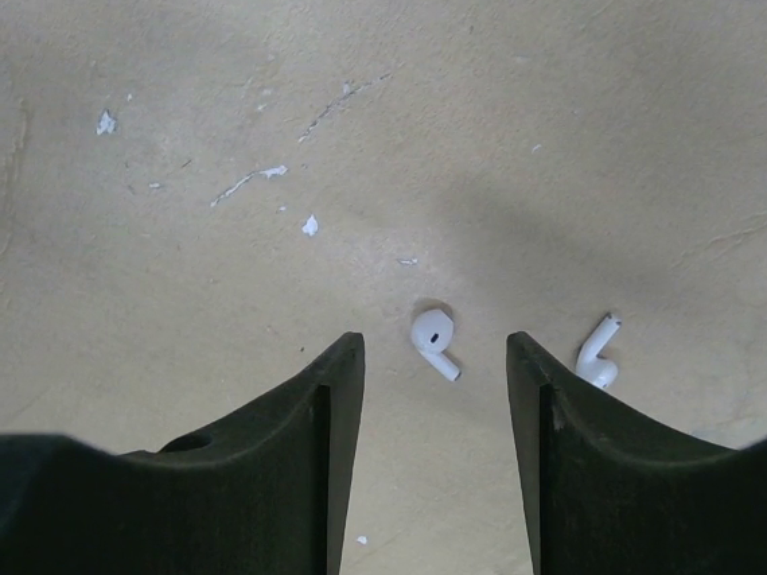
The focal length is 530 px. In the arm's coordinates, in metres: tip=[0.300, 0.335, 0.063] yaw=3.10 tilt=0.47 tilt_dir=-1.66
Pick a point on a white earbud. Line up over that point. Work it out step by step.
White earbud: at (432, 333)
Where the gripper would land: (433, 273)
Error right in the image: about -0.001 m
Error up in the image: about -0.025 m
Image right, in the arm's axes = (cos(yaw), sin(yaw)) = (cos(3.10), sin(3.10)) = (-0.999, 0.042)
Image up, in the arm's axes = (-sin(yaw), cos(yaw)) = (-0.042, -0.999)
Move = error right * image right + error up * image up = -0.001 * (-0.999, 0.042) + (-0.025) * (-0.042, -0.999) = (0.002, 0.025) m
New position = tip + move = (0.300, 0.335) + (0.002, 0.025) = (0.302, 0.360) m
Distance to move = sqrt(0.002^2 + 0.025^2) = 0.025 m
Lined up before the move (within 0.02 m)? 0.025 >= 0.02, so no
